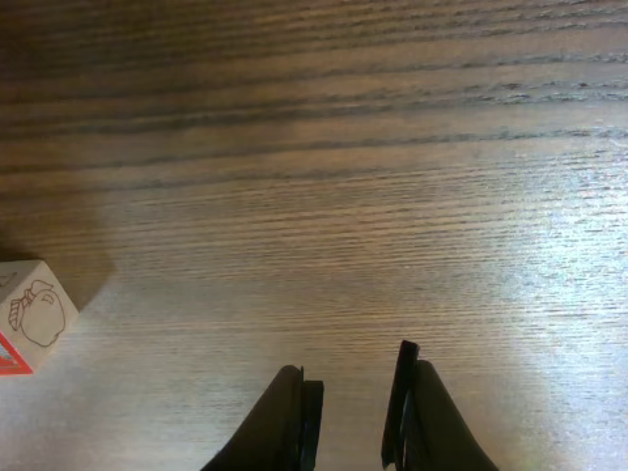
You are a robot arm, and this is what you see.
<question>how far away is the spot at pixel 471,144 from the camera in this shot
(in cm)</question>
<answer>12.2 cm.</answer>
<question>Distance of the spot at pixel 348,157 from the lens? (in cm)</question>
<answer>12.8 cm.</answer>
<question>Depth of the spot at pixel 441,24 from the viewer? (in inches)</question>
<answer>4.1 in.</answer>
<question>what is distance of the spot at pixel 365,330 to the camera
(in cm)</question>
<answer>17.0 cm.</answer>
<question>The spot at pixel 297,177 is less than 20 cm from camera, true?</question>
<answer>Yes.</answer>
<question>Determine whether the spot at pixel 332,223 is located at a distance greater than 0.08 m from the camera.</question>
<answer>Yes.</answer>
